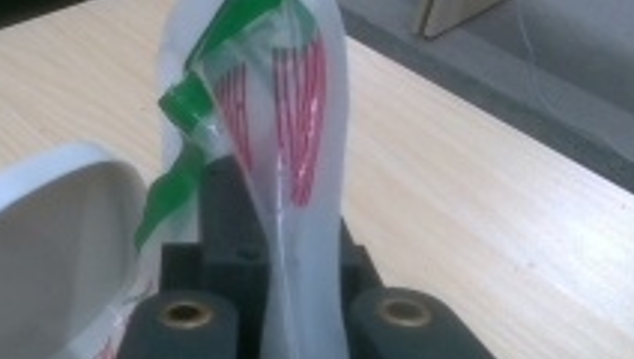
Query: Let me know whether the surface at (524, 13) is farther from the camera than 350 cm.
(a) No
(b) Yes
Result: a
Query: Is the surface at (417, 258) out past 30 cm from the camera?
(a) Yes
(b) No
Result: a
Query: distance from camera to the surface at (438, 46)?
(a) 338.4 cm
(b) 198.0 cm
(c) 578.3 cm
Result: b
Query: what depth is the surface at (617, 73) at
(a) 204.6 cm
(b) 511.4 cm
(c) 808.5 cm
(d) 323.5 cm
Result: a
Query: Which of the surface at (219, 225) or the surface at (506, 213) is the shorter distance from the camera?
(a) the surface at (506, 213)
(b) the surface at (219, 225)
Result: b
